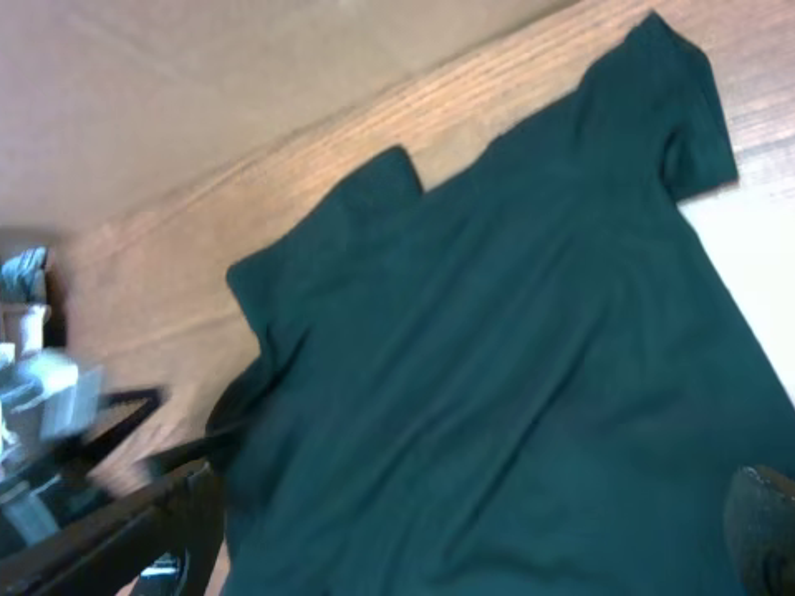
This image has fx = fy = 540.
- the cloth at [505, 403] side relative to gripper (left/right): Right.
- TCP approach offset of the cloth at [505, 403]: 25.3 cm.
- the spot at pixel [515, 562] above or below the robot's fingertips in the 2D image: Below.
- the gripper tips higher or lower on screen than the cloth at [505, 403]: Lower.
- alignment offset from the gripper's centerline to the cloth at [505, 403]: Right by 2.2 cm, down by 16.3 cm.
